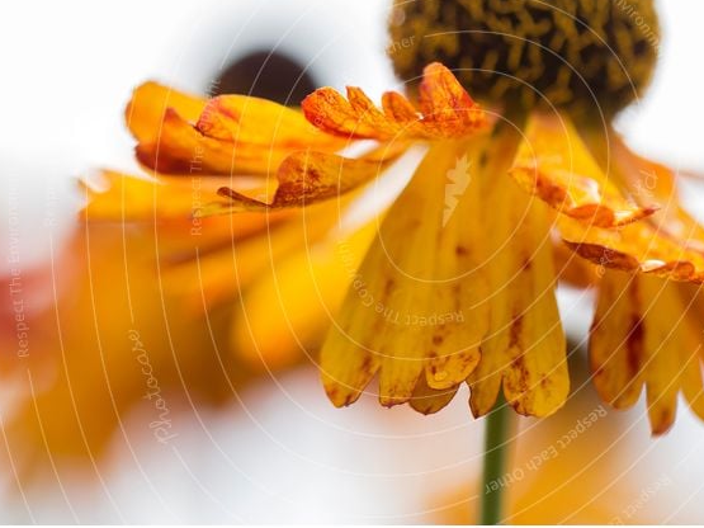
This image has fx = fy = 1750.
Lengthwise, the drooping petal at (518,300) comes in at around 19 mm.
